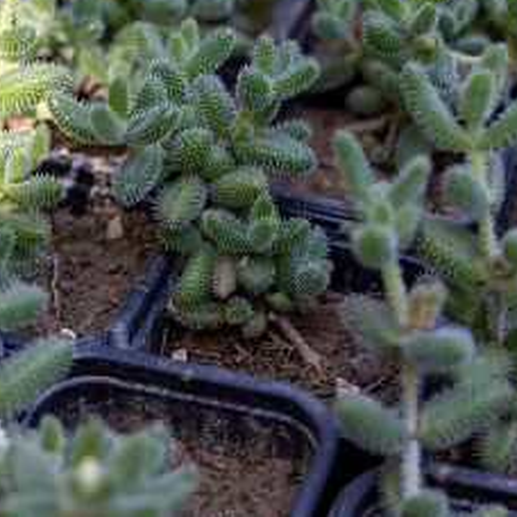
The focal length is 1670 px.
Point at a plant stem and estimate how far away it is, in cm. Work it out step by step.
Pixel: (409, 379)
Endpoints: (395, 259), (416, 495)
Size in pixels = √((416 − 395)² + (495 − 259)²) = 237 px
True size ≈ 4.8 cm
Distance from the camera = focal length × true size / size in pixels = 1670 × 4.8 / 237 = 33.8 cm
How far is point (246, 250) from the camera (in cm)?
39.0
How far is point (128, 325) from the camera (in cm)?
38.4
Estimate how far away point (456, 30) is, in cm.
43.3
